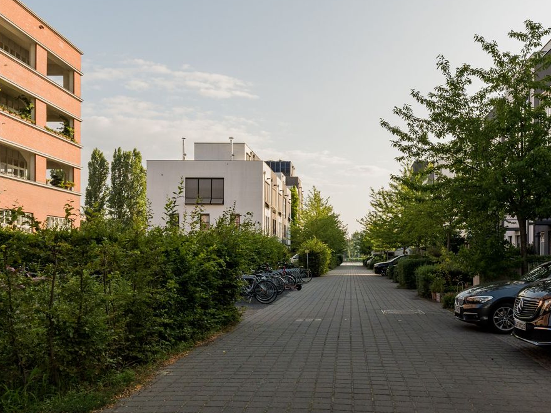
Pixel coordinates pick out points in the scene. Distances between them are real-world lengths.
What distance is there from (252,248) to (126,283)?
7.60 meters

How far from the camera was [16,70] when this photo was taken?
33.3 m

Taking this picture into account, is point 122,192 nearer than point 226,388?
No

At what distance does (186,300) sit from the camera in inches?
376

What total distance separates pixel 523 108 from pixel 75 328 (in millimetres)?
12535

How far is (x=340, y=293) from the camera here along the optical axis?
23.3m

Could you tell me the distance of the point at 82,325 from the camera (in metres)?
6.07

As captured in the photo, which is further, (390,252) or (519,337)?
(390,252)

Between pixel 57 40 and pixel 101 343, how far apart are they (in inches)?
1421

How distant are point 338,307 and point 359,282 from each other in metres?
17.2

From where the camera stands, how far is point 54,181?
37956 mm

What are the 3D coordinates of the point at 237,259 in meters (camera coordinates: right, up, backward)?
(-0.75, -1.07, -12.11)

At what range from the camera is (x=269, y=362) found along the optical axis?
8040 mm

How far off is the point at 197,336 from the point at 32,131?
92.5 feet

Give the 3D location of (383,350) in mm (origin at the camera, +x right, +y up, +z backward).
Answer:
(1674, -2226, -9143)

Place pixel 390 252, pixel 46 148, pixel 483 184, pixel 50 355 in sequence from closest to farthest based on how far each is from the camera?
pixel 50 355 < pixel 483 184 < pixel 46 148 < pixel 390 252

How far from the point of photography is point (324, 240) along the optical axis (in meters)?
59.8

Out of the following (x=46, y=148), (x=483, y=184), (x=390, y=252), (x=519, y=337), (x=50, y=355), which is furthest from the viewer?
(x=390, y=252)

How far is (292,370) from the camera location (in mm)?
7458

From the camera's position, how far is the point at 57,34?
1506 inches

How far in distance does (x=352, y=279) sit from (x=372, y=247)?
2543 centimetres

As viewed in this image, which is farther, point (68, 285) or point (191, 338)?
point (191, 338)

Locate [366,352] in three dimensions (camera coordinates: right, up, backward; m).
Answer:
(1.37, -2.20, -8.89)
